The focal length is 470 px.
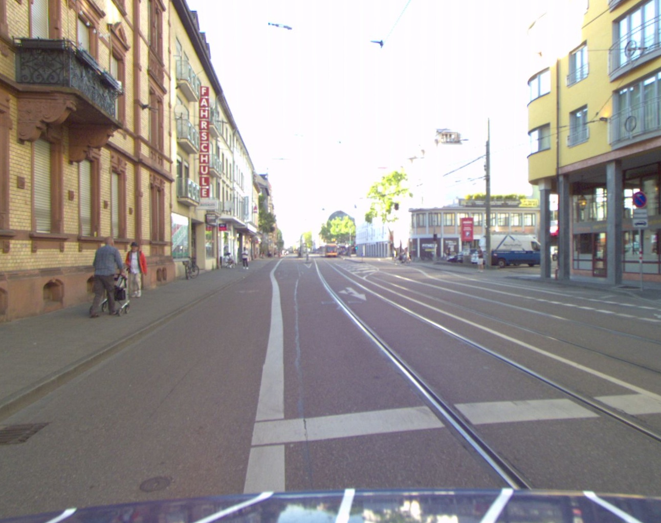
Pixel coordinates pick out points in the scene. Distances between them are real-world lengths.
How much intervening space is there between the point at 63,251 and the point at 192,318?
135 inches

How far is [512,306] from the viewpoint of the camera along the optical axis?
13.2 metres

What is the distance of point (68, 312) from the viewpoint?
452 inches

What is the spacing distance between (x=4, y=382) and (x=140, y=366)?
5.80 feet

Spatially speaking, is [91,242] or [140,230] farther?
[140,230]

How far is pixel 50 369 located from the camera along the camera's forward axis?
21.9ft

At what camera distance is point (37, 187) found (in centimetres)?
1076

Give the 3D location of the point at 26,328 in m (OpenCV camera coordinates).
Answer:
(-5.92, 1.30, 9.40)

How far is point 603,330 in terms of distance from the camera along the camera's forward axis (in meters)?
9.16

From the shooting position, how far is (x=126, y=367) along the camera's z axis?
728cm

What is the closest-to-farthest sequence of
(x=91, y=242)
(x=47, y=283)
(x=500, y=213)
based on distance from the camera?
1. (x=47, y=283)
2. (x=91, y=242)
3. (x=500, y=213)

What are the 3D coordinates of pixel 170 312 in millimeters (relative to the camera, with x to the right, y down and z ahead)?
(-4225, 1343, 12563)

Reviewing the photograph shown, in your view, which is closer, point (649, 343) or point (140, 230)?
point (649, 343)

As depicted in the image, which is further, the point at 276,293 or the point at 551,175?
the point at 551,175

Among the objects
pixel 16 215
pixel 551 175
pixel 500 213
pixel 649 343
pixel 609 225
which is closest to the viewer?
pixel 649 343

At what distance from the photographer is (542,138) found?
22694 millimetres

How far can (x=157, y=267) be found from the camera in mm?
18429

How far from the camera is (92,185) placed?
13391 mm

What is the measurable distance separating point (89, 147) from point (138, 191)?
16.9 feet

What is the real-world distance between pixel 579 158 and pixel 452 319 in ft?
43.9

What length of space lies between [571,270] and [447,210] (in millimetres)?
31861

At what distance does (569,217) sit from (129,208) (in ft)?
61.6

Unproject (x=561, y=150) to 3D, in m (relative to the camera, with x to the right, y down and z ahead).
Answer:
(10.77, -5.15, 21.11)
